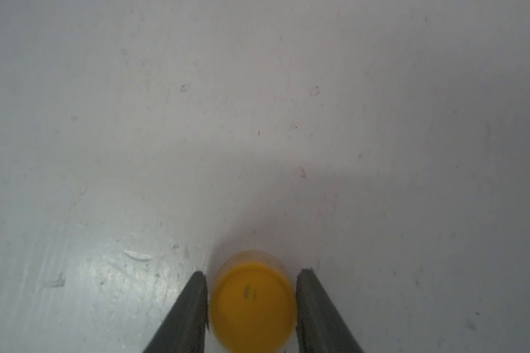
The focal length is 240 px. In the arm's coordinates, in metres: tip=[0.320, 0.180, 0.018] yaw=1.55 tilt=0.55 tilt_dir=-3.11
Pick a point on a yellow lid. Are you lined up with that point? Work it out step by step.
Yellow lid: at (251, 304)
Going straight down, the gripper lands at: (252, 285)
Gap right in the image ≈ 0.000 m
Gap up in the image ≈ -0.003 m
Image right, in the arm's axes = (cos(yaw), sin(yaw)) = (cos(1.55), sin(1.55)) = (0.021, 1.000)
Image up, in the arm's axes = (-sin(yaw), cos(yaw)) = (-1.000, 0.021)
Move = gap right × image right + gap up × image up = 0.000 × (0.021, 1.000) + (-0.003) × (-1.000, 0.021) = (0.003, 0.000) m
New position = tip + move = (0.320, 0.180) + (0.003, 0.000) = (0.323, 0.180) m
Length of the move = √(0.003² + 0.000²) = 0.003 m
Lined up (within 0.02 m)? 0.003 < 0.02, so yes
